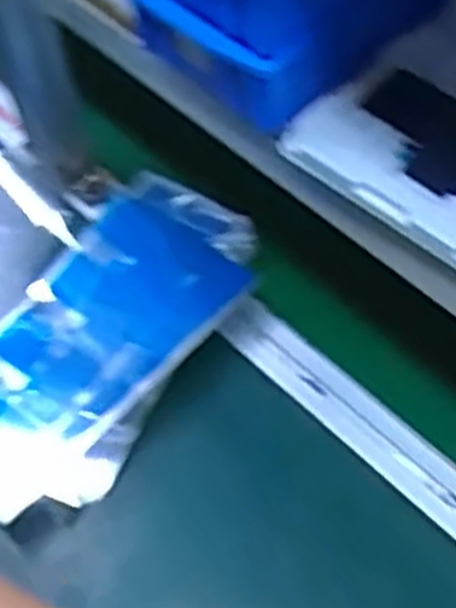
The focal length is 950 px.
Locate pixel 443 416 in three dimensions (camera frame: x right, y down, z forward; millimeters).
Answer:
(187, 98, 824)

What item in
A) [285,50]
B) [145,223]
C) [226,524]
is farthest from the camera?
[145,223]

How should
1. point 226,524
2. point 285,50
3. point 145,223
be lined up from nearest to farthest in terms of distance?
point 285,50
point 226,524
point 145,223

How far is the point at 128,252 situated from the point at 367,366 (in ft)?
0.763

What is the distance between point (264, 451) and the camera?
706 millimetres

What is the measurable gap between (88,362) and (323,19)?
0.320 meters

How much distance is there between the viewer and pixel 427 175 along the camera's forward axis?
1.708 ft

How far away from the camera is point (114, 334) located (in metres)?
0.726

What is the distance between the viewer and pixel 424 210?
0.507 meters

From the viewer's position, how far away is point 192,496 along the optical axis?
27.36 inches

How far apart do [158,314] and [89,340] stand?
2.15 inches

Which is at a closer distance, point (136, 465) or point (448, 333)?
point (136, 465)

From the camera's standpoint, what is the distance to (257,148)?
57.2 cm

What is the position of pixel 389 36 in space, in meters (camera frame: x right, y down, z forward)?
(0.101, -0.167, 0.579)

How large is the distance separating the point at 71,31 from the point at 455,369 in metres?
0.417

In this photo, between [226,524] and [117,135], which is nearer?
[226,524]

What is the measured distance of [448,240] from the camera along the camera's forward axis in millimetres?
496

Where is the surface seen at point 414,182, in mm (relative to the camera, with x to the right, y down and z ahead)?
(103, -67, 517)

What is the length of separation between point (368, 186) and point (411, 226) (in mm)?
36

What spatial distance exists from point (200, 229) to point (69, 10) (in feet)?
0.640

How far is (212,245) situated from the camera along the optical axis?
75.3cm

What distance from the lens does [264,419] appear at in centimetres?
70.9

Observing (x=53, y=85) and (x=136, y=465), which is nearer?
(x=136, y=465)
